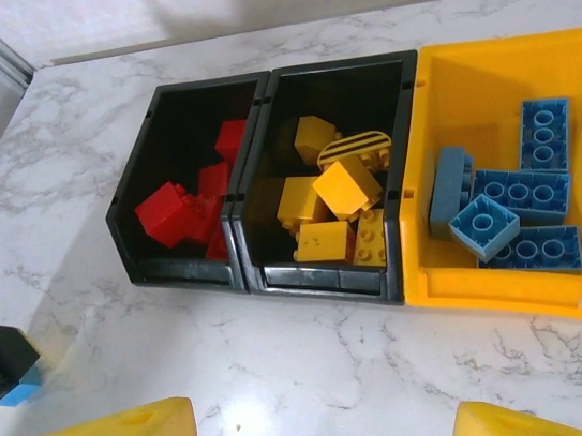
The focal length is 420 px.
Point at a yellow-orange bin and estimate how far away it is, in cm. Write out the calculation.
Location: (516, 294)
Opposite edges: (510, 311), (532, 34)
Size in the image = sqrt((532 - 510)^2 + (311 - 34)^2) = 278 px
Physical size ≈ 18.5 cm
Depth = focal length * physical size / size in the image = 420 * 18.5 / 278 = 27.9 cm
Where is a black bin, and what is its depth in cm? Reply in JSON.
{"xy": [184, 275], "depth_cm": 35.0}
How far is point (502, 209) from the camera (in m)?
0.272
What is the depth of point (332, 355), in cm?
32.0
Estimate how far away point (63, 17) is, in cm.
56.5
